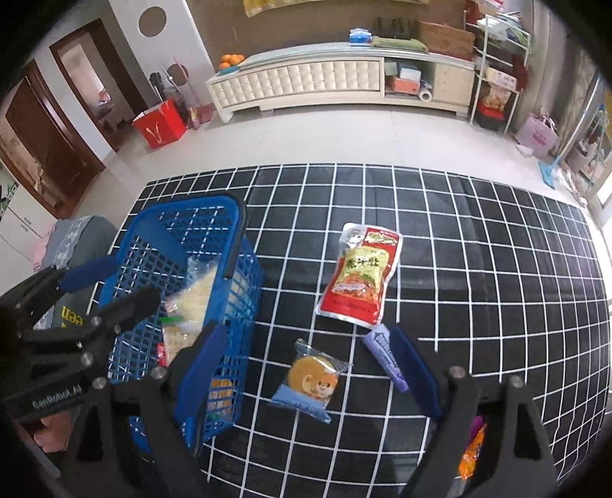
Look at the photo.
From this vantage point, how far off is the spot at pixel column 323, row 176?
Roughly 38.5 cm
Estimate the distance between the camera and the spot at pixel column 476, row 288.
Roughly 25.2 cm
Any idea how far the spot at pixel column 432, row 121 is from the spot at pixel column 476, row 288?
Roughly 134.0 cm
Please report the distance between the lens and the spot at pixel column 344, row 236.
Roughly 31.7 cm
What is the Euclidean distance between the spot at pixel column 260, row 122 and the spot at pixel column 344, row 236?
Roughly 141.3 cm
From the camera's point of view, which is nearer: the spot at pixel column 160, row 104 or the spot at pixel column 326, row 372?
The spot at pixel column 326, row 372
